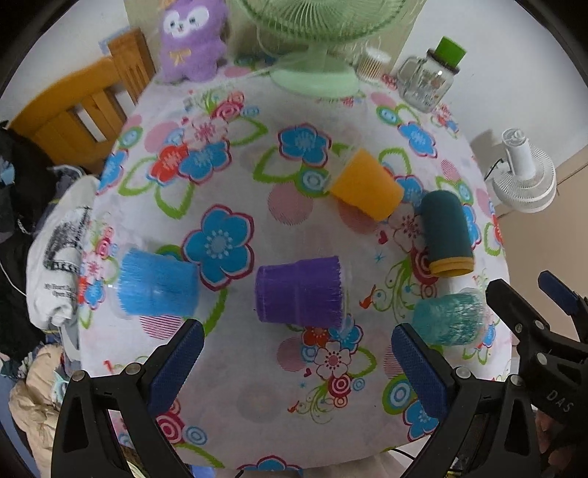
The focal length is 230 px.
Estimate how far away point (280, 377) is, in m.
0.215
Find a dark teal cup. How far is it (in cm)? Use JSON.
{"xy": [445, 231], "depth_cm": 23.0}
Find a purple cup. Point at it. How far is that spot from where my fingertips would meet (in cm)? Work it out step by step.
Where the fingertips would meet: at (295, 315), depth ≈ 13.1 cm
Purple cup: at (300, 289), depth ≈ 17.9 cm
Forward = object depth - fingertip depth = 17.9 - 13.1 = 4.8 cm
Right of the fingertips ≈ 0.3 cm
Down from the fingertips ≈ -0.9 cm
Distance = √(forward² + right² + down²) = √(4.8² + 0.3² + (-0.9)²) = 4.9 cm
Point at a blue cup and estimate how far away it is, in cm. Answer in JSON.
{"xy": [156, 283], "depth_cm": 16.8}
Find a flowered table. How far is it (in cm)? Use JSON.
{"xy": [257, 368], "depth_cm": 21.5}
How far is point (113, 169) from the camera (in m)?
0.246
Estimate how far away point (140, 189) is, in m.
0.245
